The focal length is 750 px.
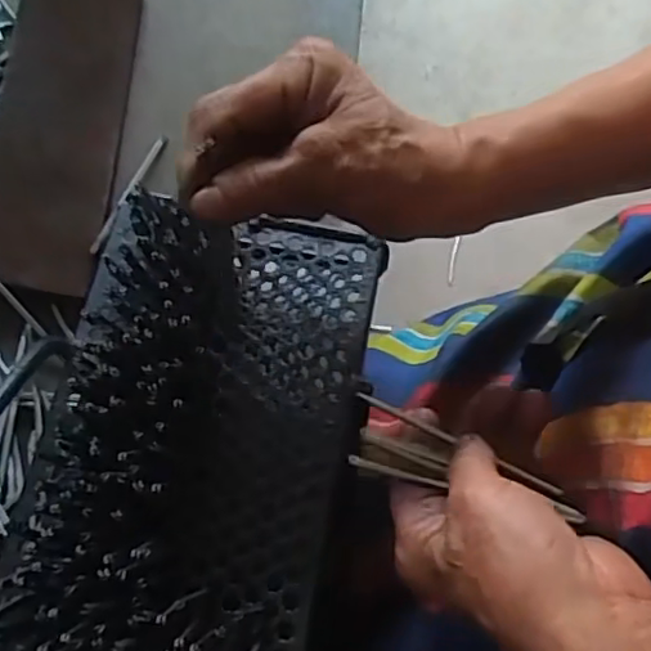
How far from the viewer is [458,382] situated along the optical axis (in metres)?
0.431

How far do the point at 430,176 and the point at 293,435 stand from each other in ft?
0.482

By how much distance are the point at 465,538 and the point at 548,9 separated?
44.51 inches

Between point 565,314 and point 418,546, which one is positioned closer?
point 418,546

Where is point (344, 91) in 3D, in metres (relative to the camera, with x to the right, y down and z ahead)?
(0.007, -0.093, 0.296)

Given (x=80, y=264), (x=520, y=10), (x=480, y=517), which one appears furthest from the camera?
(x=520, y=10)

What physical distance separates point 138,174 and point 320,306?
19.3 cm

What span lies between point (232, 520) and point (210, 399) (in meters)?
0.060

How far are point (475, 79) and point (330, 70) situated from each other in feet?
3.038

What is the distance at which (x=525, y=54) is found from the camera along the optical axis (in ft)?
3.777

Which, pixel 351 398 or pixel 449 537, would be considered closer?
pixel 449 537

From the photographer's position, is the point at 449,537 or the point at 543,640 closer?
the point at 543,640

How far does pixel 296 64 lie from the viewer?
29.6cm

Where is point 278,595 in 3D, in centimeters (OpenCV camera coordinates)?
(-2.1, 12.2, 34.2)

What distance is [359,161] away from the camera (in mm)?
292

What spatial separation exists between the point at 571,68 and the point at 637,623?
106.4 cm

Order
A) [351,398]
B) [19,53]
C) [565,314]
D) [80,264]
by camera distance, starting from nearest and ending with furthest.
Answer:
[351,398] → [565,314] → [80,264] → [19,53]

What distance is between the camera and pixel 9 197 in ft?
1.600

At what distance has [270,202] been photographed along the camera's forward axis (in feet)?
1.004

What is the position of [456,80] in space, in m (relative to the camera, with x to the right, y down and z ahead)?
(0.203, -0.381, 1.153)

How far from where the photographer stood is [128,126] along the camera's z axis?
0.519 m

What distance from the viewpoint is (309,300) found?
0.392m

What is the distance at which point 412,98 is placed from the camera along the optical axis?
1.162 m
